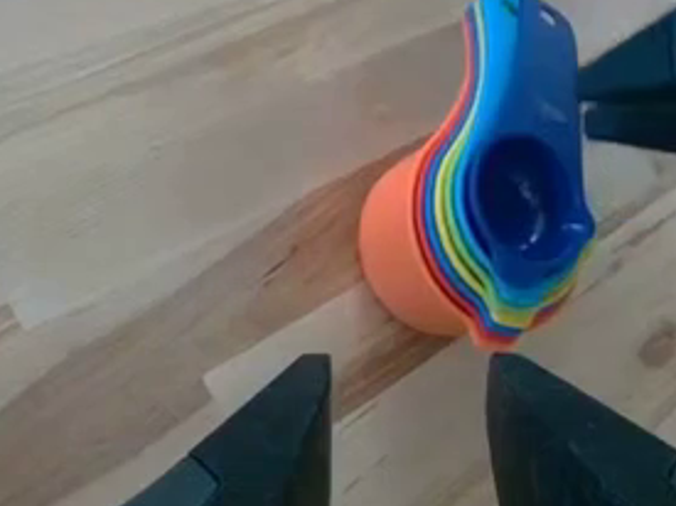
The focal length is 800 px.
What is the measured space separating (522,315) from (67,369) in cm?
16.4

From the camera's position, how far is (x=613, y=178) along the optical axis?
42.2cm

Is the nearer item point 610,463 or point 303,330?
point 610,463

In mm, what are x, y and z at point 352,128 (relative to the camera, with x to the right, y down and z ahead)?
(7, -55, 353)

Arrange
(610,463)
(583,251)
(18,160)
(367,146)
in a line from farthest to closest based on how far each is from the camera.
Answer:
1. (367,146)
2. (583,251)
3. (18,160)
4. (610,463)

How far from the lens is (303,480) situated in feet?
0.245

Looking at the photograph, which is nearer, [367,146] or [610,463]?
[610,463]

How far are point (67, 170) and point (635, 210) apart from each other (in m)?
0.291

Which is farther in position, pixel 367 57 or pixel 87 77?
pixel 367 57

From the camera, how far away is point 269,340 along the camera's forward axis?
1.037ft

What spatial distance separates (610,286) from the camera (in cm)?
40.6

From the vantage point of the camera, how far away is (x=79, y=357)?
0.927 feet

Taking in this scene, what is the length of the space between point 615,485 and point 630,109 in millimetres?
242

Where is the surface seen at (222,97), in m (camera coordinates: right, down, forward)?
(-0.047, -0.064, 0.328)

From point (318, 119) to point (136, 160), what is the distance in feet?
0.272

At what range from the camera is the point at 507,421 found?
9.5 cm

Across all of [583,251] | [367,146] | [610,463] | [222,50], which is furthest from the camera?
[367,146]

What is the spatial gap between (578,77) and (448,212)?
65 millimetres

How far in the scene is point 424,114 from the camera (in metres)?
0.373

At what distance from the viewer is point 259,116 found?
1.095ft

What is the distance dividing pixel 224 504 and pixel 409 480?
280mm

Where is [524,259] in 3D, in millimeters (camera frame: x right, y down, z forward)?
(70, 2, 297)

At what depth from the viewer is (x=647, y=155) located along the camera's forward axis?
438 mm
